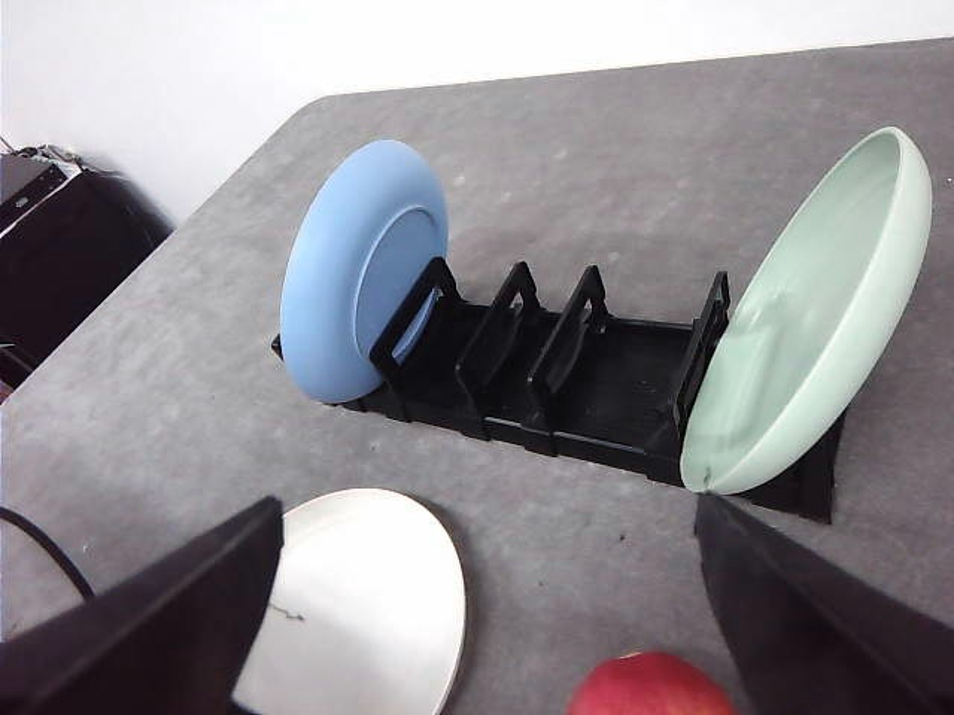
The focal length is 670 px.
Judging from the image, the blue plate located at <373, 230> is about 183mm long.
Measured from the camera, the farther of the blue plate located at <373, 230> and the pale green plate located at <816, 316> is the blue plate.
